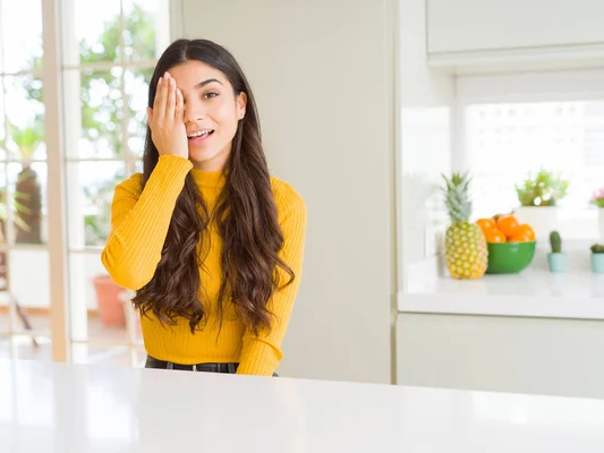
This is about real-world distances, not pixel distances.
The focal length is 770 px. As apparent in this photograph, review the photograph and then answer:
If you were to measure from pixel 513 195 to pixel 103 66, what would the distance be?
1.67 metres

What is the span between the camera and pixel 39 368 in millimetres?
1208

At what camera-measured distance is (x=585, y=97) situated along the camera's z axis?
117 inches

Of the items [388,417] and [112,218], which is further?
[112,218]

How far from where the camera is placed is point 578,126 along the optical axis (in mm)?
3000

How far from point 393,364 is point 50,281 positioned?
1.38 metres

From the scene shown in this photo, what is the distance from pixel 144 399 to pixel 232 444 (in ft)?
0.76

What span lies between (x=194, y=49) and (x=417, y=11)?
106cm

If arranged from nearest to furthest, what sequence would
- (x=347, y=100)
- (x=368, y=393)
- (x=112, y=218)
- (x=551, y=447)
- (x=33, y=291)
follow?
(x=551, y=447)
(x=368, y=393)
(x=112, y=218)
(x=347, y=100)
(x=33, y=291)

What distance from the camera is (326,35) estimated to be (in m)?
2.35

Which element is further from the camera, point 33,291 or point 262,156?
point 33,291

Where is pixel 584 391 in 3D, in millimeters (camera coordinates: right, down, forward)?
(818, 478, 2244)

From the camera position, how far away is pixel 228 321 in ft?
5.43

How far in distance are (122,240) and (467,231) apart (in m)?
1.45

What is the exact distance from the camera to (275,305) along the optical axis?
1.67 metres

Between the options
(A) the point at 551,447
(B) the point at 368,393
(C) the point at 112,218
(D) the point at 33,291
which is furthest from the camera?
(D) the point at 33,291

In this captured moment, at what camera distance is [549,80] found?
9.84 feet

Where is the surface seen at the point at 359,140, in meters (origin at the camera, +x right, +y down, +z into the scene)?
(0.18, -0.26, 2.34)

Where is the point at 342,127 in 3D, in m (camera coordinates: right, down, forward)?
(0.12, -0.30, 2.35)

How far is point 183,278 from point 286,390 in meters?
0.65

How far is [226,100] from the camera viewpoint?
165 centimetres

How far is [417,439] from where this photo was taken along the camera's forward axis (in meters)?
0.81

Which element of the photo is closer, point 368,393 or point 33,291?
point 368,393
